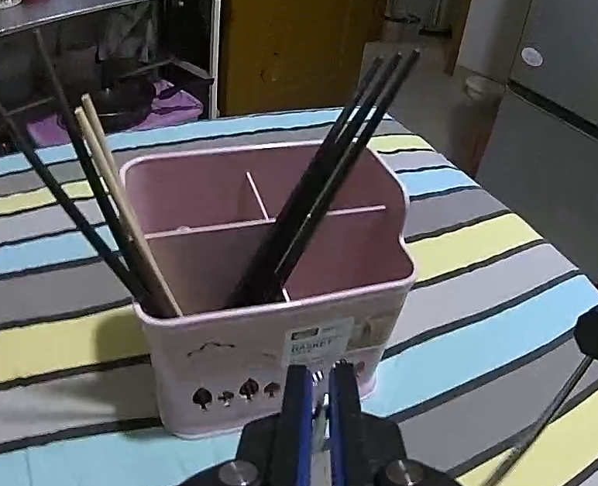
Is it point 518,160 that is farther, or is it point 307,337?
point 518,160

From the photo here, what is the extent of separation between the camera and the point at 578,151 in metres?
1.065

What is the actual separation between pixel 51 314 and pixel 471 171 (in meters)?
1.960

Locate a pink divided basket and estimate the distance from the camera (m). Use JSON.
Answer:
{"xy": [201, 360], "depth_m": 0.233}

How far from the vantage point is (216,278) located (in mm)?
256

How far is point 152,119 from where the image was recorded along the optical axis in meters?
1.384

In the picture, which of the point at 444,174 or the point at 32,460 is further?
the point at 444,174

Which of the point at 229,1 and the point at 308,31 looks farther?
the point at 308,31

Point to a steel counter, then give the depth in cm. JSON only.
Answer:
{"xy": [28, 25], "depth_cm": 92.6}

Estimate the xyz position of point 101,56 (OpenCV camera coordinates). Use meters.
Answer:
(-0.672, -0.629, 1.430)

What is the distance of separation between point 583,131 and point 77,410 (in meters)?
1.217

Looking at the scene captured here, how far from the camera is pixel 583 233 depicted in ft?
3.768

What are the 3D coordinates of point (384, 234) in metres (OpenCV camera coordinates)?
(0.049, -0.005, 0.271)

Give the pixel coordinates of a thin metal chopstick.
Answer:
(321, 425)

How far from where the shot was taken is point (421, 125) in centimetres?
230.0

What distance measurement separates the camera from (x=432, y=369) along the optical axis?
12.81 inches

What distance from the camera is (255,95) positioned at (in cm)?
178.8

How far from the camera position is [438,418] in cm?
29.6

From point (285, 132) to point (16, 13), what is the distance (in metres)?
0.980

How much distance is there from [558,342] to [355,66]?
80.05 inches
